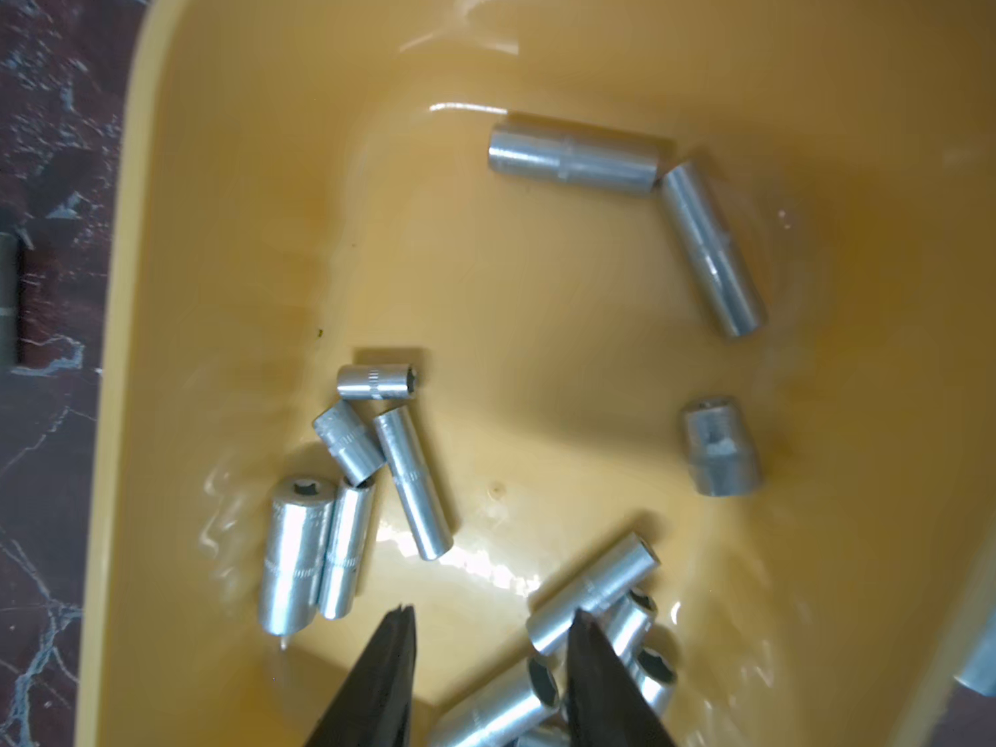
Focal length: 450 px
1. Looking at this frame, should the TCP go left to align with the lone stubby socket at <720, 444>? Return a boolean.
false
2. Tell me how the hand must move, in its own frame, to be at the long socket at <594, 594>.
Move the gripper 3.3cm right, 3.0cm down and 3.5cm forward.
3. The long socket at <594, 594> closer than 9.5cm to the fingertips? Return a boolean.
true
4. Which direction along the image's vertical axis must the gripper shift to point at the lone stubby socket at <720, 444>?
Move the hand up.
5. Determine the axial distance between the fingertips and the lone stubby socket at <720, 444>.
4.0cm in the pointing direction.
